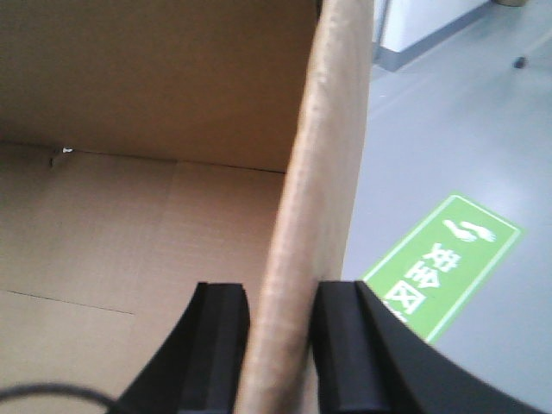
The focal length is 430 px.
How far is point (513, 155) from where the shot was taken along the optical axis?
190.9cm

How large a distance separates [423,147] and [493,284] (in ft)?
2.307

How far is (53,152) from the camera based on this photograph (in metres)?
0.378

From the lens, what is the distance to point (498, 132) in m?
2.013

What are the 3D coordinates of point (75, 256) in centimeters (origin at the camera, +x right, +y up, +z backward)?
(-15.8, -5.0, -33.8)

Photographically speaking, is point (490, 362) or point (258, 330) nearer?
point (258, 330)

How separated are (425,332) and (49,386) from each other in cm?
123.2

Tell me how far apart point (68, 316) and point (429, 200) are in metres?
1.589

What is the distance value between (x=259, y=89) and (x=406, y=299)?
52.47 inches

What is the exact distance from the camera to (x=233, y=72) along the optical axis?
0.760 ft

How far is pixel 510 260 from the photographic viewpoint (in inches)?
60.08

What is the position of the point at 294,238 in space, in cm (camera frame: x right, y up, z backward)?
(0.4, -1.0, -9.2)

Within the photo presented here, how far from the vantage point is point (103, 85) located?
0.860 ft

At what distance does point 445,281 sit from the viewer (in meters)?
1.457

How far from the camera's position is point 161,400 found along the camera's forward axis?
69 millimetres

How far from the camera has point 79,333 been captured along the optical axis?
0.310m

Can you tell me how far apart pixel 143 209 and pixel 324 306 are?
0.275 m

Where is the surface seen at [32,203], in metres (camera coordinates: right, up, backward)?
(-0.215, -0.010, -0.379)

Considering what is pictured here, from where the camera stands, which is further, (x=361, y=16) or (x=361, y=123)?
(x=361, y=123)

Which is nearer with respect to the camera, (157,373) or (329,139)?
(157,373)

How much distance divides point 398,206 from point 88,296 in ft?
4.893

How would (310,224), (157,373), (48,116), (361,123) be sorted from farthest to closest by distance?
(48,116) → (361,123) → (310,224) → (157,373)

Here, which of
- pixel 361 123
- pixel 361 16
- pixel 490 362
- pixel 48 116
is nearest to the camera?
pixel 361 16
